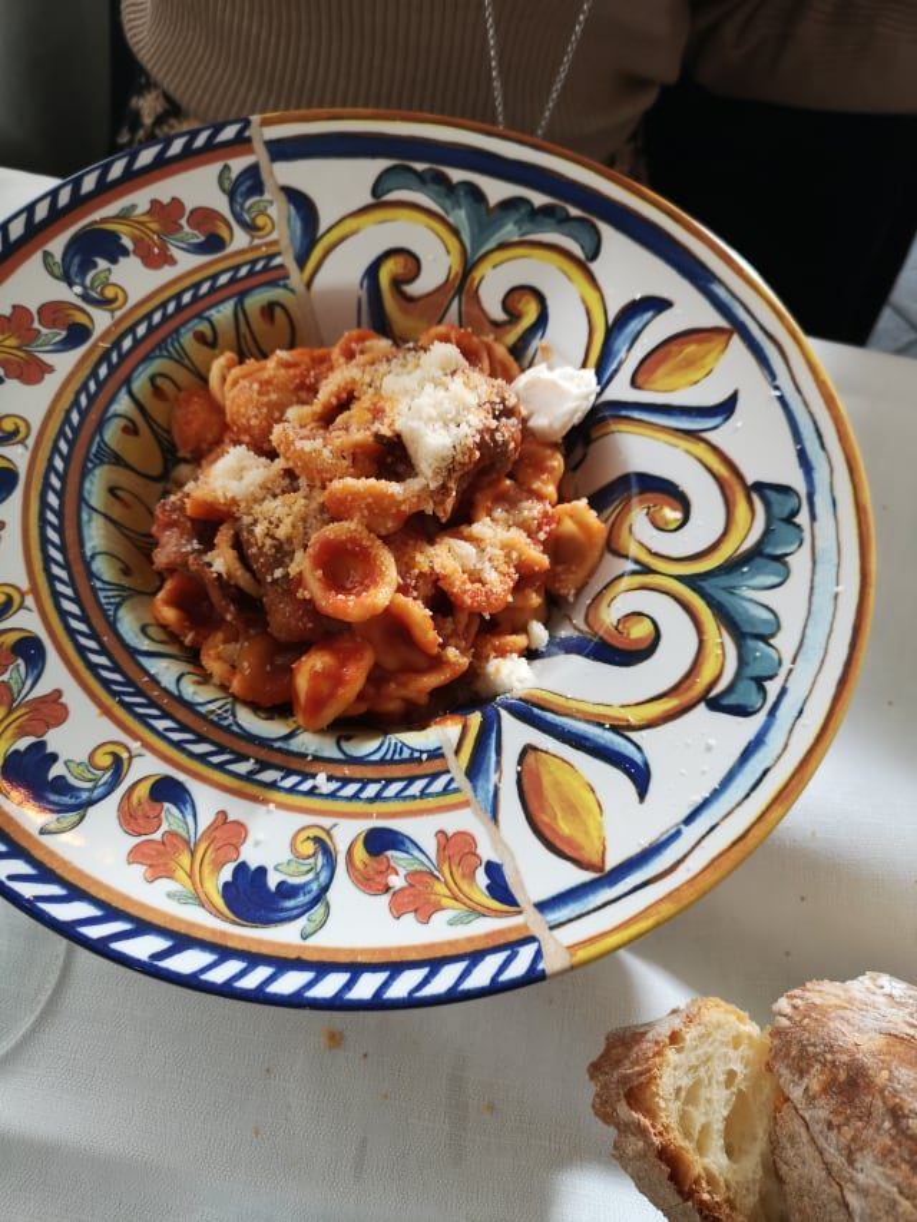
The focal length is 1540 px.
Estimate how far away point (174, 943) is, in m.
0.399
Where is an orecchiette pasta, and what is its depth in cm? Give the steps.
Pixel: (364, 527)
Opposite edges: (154, 562), (583, 502)
Size in the image = √((583 - 154)² + (562 - 502)²) = 433 px
Real size ≈ 13.5 cm
Depth = focal length × real size / size in the image = 1540 × 13.5 / 433 = 48.0 cm
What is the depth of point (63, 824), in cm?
41.7
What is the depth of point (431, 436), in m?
0.465
